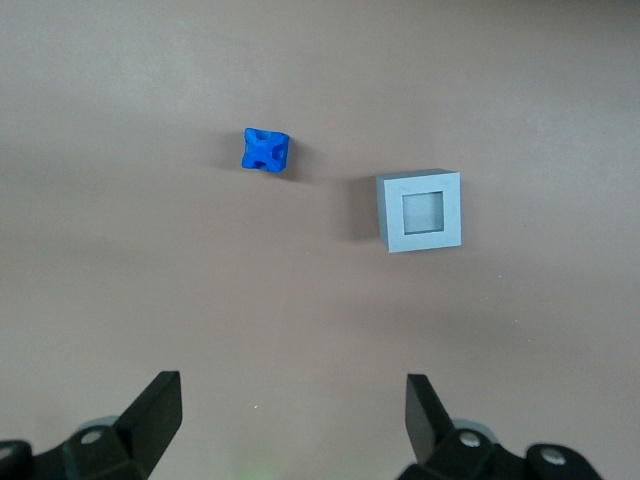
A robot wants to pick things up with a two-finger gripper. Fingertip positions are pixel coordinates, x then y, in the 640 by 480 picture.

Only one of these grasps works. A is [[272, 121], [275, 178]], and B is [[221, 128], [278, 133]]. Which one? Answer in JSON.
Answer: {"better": "A", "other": "finger_hits_object"}

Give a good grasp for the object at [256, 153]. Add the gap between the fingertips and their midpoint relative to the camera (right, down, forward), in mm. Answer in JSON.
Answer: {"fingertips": [[238, 147], [294, 152]], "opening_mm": 68, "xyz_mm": [-70, -109, 462]}

